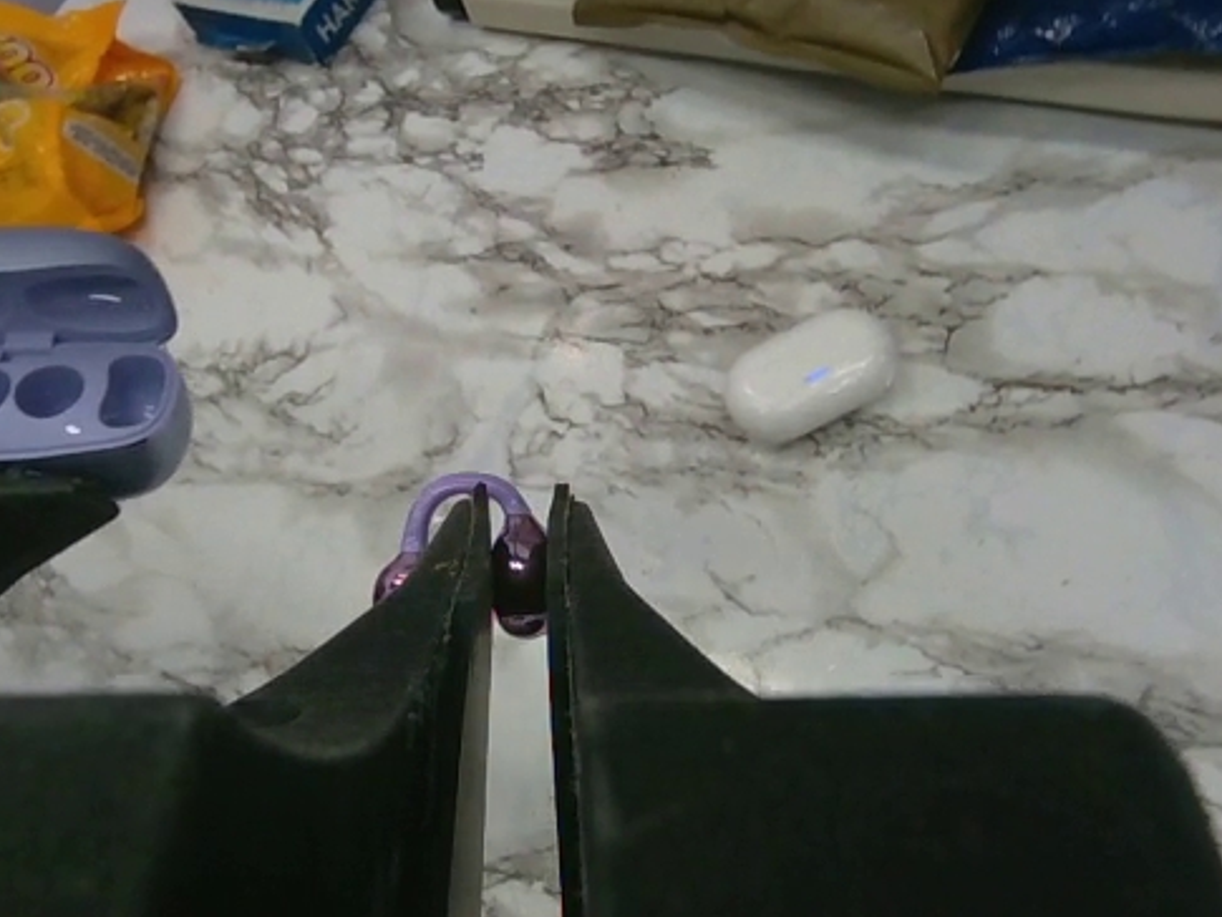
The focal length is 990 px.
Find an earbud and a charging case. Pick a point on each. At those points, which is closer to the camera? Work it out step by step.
Earbud: pixel (522, 542), depth ≈ 14.5 cm
Charging case: pixel (31, 331), depth ≈ 19.7 cm
Compare the depths: 14.5 < 19.7
Answer: earbud
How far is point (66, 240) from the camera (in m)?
0.186
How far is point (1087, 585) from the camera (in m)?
0.326
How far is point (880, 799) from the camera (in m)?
0.032
